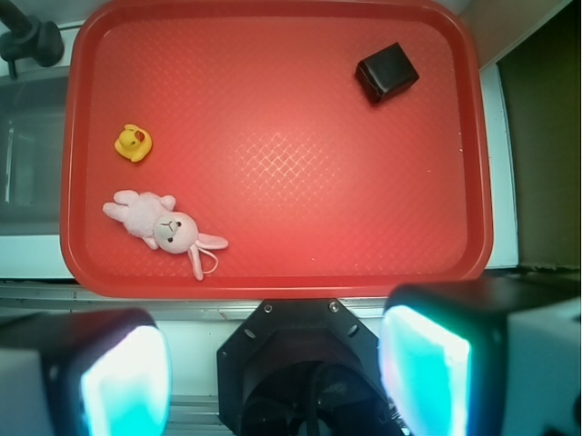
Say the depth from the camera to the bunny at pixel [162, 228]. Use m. 0.251 m
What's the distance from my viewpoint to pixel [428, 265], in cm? 28.8 cm
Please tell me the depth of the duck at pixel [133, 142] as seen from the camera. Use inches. 10.5 in
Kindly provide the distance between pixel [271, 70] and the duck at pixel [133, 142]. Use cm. 15.1 cm
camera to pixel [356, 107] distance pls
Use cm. 29.6 cm
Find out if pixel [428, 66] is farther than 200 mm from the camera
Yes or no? yes
